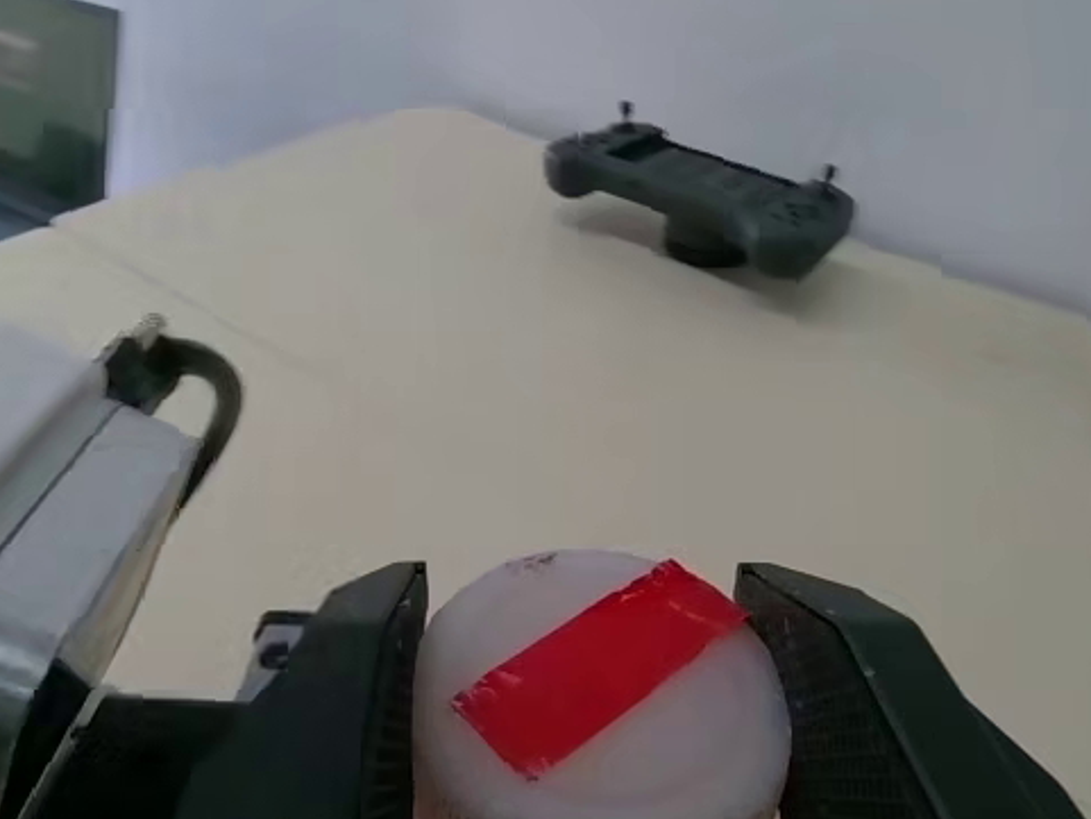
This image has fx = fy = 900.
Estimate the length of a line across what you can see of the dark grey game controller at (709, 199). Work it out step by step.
Real size ≈ 20.7 cm
Endpoints: (546, 150), (839, 239)
Apparent size = √((839 - 546)² + (239 - 150)²) = 306 px
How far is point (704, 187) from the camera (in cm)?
56.9
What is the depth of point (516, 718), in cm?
8.1
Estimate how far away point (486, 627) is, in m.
0.090
